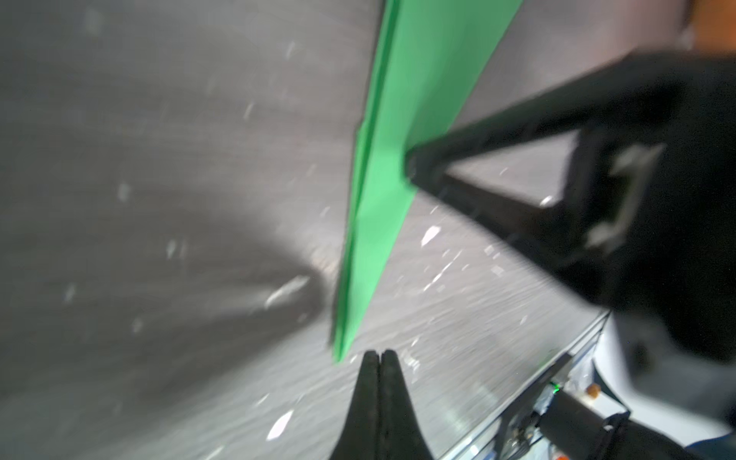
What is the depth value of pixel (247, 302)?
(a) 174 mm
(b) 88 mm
b
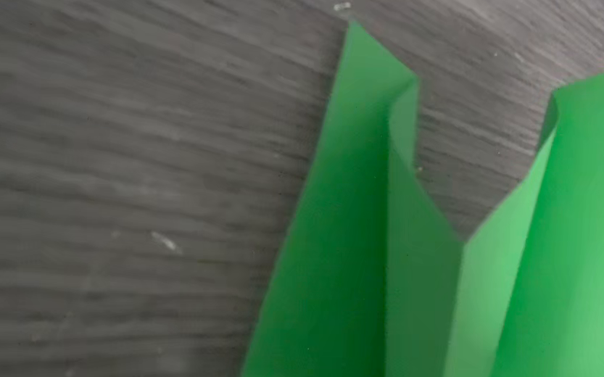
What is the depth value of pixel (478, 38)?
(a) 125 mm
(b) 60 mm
a
